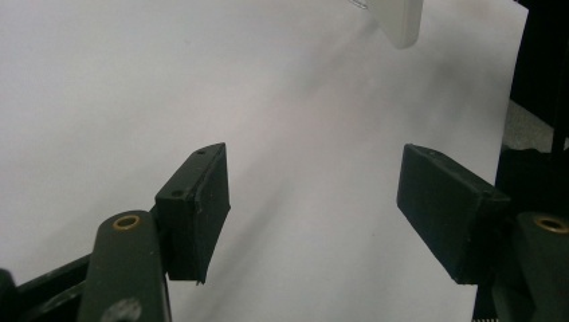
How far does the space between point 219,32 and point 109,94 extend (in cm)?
9.6

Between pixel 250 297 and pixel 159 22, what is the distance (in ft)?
0.661

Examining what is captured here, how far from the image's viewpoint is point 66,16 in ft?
0.645

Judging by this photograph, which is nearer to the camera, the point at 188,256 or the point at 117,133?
the point at 188,256

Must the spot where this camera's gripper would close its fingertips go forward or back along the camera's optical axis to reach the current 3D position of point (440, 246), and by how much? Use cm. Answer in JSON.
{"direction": "back", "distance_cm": 2.7}

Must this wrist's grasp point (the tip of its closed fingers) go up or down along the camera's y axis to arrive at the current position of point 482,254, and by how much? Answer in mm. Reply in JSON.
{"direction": "down", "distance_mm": 22}

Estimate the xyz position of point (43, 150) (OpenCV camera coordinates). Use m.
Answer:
(-0.125, -0.005, 0.149)

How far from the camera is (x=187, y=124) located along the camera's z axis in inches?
7.04

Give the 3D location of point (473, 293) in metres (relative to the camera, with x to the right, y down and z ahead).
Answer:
(0.112, 0.078, 0.171)

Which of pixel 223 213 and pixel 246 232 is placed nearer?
pixel 223 213

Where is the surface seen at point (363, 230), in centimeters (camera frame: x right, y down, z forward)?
(4.7, 4.1, 17.3)

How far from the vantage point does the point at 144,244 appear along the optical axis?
62 mm

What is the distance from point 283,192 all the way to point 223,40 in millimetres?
131

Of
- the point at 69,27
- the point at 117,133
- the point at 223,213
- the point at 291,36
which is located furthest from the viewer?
the point at 291,36

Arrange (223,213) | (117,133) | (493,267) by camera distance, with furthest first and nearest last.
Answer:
(117,133)
(223,213)
(493,267)

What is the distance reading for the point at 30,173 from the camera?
0.467 ft

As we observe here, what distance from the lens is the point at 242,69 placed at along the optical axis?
0.700 ft

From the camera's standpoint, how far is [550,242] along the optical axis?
59 millimetres

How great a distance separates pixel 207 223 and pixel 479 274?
74 mm

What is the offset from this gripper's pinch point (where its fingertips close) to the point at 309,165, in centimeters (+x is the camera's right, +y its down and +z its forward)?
(0.6, 0.1, 7.5)

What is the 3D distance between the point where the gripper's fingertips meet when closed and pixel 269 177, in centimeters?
6.6

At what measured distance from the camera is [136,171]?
0.513ft

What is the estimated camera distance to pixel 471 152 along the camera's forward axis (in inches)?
9.15

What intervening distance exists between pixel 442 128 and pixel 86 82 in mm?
258

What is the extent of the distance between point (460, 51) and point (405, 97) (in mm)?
121

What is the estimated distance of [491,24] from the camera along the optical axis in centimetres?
35.4
